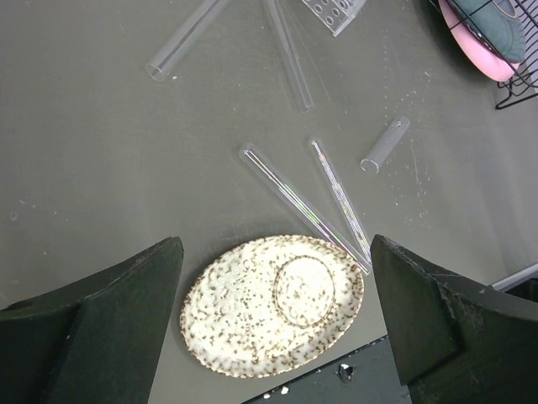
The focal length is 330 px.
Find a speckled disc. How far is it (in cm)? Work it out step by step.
Pixel: (273, 303)
Endpoints: (187, 347), (355, 263)
Span in the image = √((355 − 187)² + (347 − 263)²) = 188 px
Real span ≈ 17.2 cm
Depth = focal length × real span ÷ span in the image = 330 × 17.2 ÷ 188 = 30.2 cm
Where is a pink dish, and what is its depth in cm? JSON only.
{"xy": [488, 63], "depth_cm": 48.4}
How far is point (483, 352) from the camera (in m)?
0.067
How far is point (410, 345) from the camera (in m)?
0.105
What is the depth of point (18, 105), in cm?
23.5
